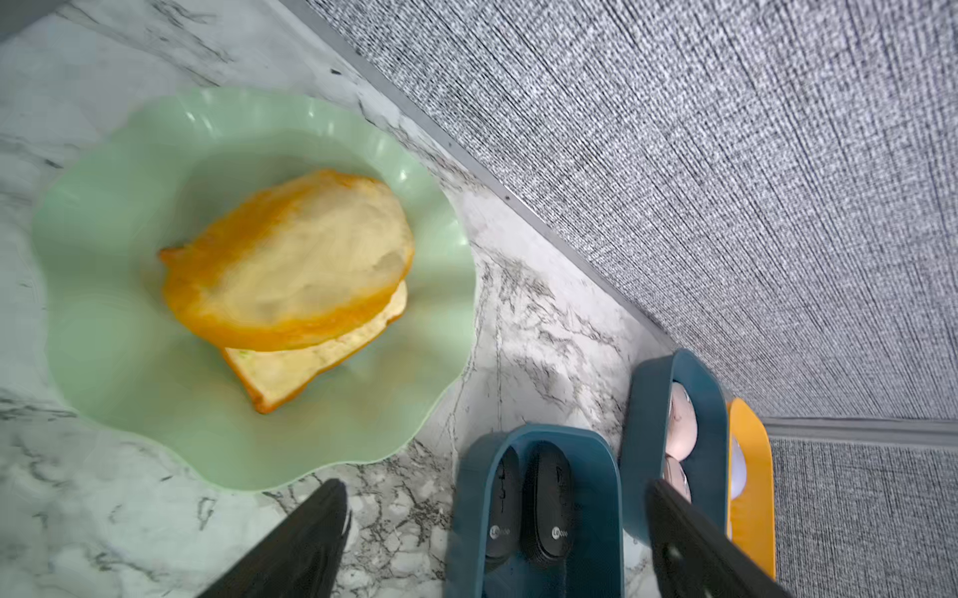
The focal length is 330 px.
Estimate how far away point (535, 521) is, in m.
0.299
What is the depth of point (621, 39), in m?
0.283
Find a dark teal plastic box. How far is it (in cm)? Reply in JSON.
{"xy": [590, 576], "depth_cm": 31.1}
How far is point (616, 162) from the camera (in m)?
0.372
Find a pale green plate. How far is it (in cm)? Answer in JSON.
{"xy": [207, 146], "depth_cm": 19.5}
